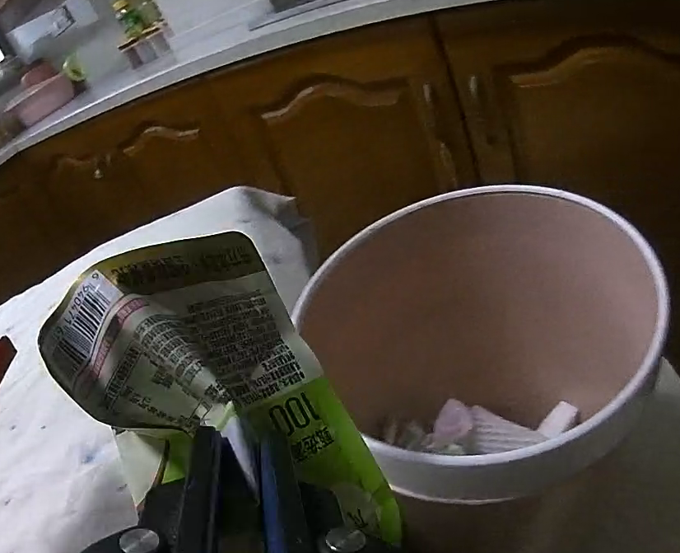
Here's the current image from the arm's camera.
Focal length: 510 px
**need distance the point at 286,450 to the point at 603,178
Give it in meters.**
0.68

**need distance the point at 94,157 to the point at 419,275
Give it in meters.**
1.10

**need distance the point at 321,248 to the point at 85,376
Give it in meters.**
0.89

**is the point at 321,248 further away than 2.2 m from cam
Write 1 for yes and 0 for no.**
0

